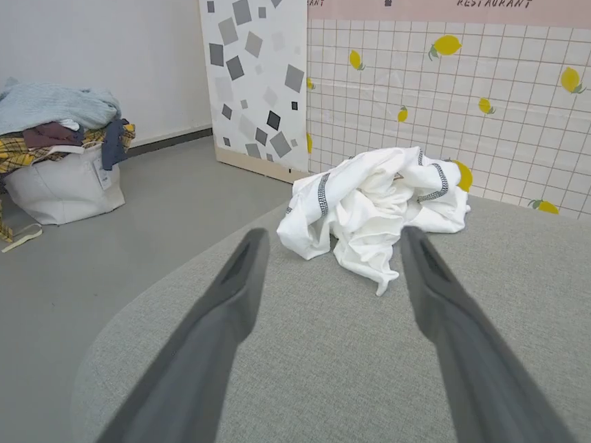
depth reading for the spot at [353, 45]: 1.032 m
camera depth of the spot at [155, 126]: 1.797 m
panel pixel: [254, 69]
